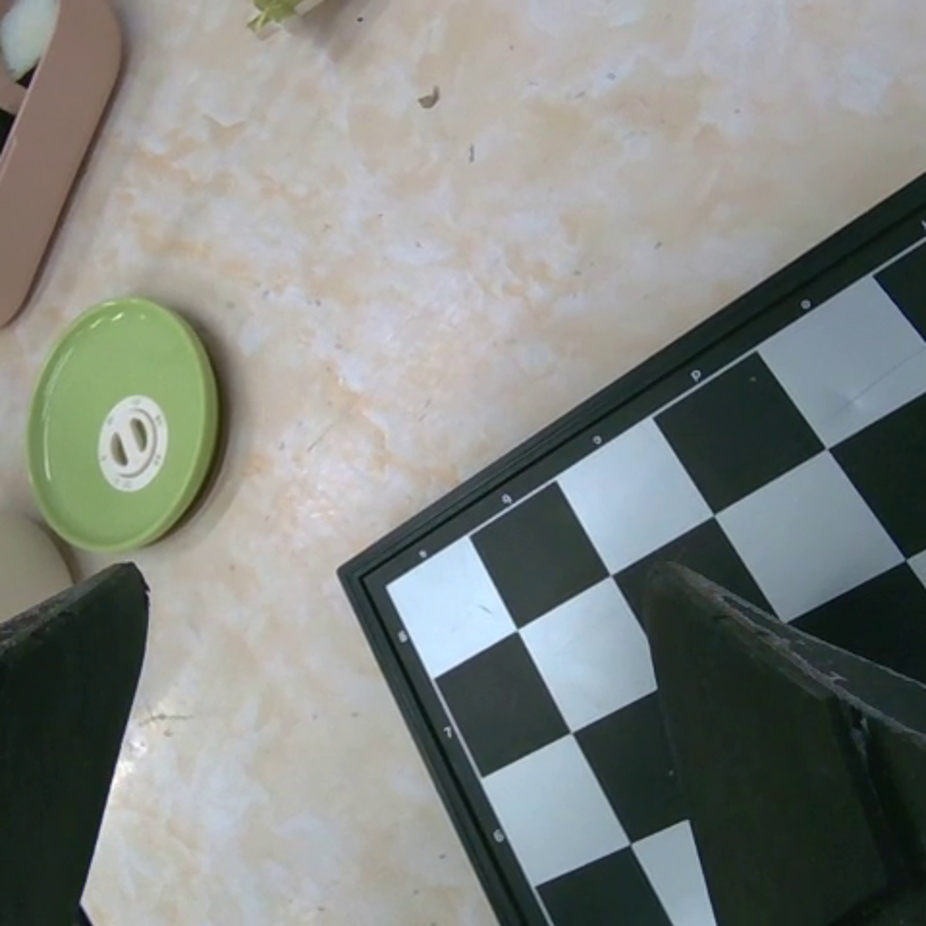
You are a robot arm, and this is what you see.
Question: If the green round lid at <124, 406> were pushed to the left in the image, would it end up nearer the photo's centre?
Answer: no

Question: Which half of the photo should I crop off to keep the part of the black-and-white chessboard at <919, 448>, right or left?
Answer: left

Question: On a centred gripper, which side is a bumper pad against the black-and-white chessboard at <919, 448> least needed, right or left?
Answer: left

